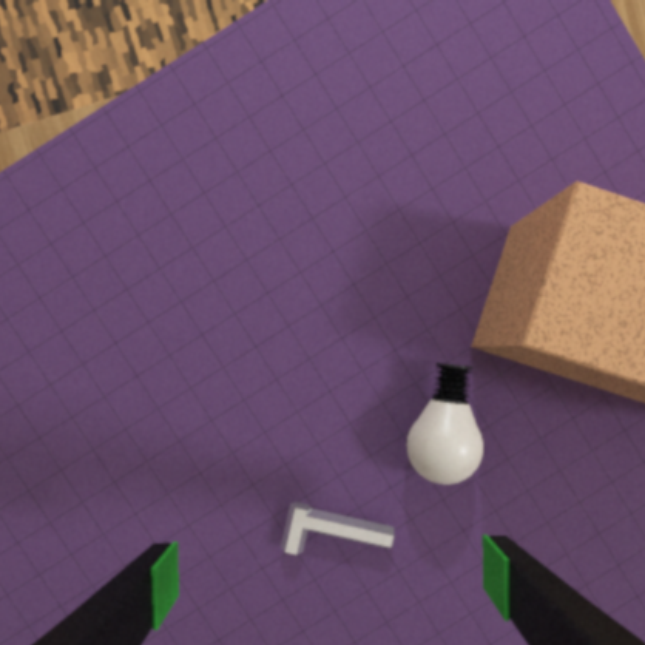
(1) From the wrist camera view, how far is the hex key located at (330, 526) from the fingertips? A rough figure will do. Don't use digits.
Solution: five centimetres
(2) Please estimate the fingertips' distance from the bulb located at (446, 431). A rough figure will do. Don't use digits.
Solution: six centimetres
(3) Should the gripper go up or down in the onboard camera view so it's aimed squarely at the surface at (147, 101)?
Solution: up
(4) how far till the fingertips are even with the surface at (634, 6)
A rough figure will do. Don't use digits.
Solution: five centimetres
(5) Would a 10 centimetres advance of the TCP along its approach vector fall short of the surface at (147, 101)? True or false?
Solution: false
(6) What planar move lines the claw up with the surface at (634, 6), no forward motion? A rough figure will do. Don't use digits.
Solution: right: twelve centimetres; up: twenty centimetres
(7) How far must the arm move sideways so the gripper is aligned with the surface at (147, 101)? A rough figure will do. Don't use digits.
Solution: left: seven centimetres
